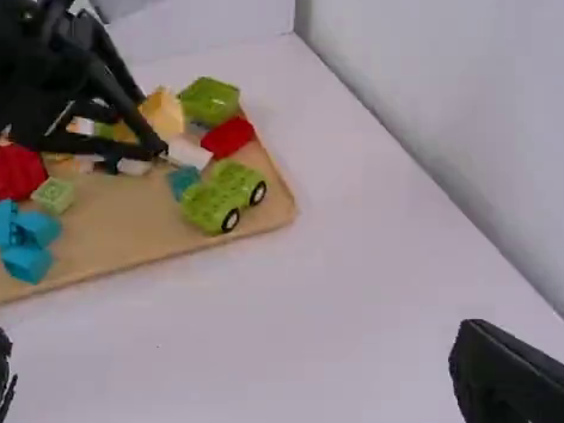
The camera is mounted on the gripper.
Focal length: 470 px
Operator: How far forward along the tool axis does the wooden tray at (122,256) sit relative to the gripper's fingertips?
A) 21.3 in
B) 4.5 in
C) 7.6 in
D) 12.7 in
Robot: D
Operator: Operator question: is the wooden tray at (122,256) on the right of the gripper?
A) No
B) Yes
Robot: A
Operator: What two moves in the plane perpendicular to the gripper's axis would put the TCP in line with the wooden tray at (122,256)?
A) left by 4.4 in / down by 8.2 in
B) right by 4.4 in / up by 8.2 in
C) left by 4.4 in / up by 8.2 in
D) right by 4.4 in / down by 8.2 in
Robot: A
